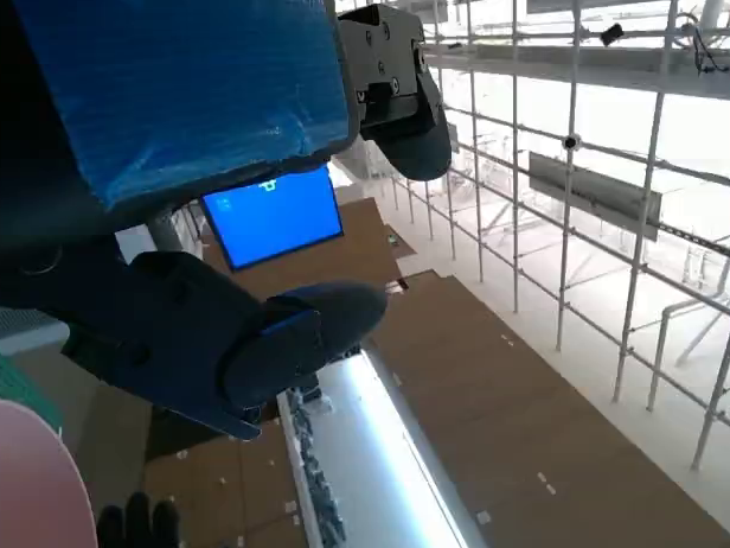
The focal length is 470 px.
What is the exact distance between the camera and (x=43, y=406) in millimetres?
541

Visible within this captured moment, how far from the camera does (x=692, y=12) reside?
6.869 ft

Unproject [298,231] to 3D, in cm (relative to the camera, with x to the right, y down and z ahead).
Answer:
(-21.9, -13.7, 151.9)

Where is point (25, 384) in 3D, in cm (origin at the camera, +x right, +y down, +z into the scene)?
(-38.5, 12.6, 51.6)

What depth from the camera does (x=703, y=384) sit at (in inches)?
102.44

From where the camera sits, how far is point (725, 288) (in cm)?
255.7

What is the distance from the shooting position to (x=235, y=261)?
1.478 metres

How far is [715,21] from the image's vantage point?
2.036 metres

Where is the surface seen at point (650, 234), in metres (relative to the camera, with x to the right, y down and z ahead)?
(1.722, -0.240, 2.806)

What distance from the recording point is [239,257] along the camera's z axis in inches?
58.21

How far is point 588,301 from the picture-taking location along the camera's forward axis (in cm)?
335.9

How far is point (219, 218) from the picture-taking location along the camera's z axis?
4.637 feet
